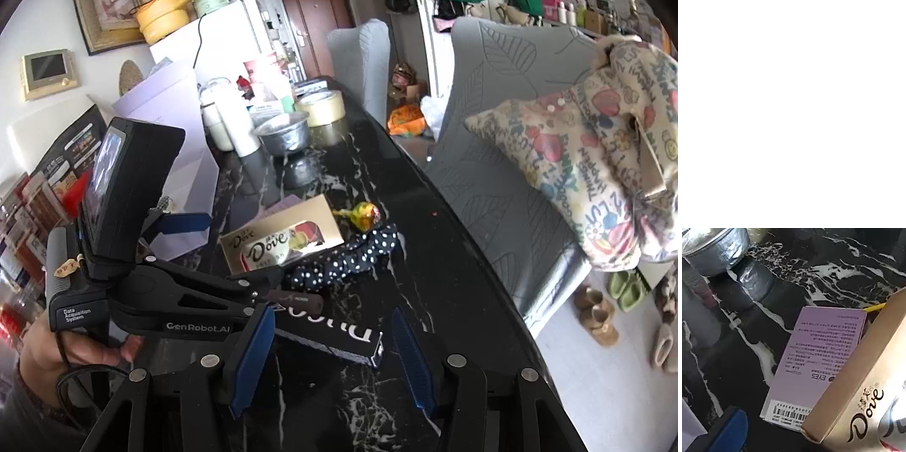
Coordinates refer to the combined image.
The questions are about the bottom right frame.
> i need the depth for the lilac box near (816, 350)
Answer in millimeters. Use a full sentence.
From the lens, the lilac box near (816, 350) is about 160 millimeters away.
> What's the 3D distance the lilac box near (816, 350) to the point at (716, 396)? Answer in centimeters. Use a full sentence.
As the crow flies, the lilac box near (816, 350) to the point at (716, 396) is 9.4 centimeters.
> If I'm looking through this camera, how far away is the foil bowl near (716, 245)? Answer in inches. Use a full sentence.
The foil bowl near (716, 245) sits 9.6 inches from the camera.
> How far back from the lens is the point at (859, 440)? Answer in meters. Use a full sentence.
The estimated depth of the point at (859, 440) from the camera is 0.092 meters.
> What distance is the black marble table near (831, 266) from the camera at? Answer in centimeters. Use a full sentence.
The estimated depth of the black marble table near (831, 266) from the camera is 22.6 centimeters.
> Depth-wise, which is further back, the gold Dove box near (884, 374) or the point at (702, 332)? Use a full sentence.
Seen from the camera, of the gold Dove box near (884, 374) and the point at (702, 332) the further one is the point at (702, 332).
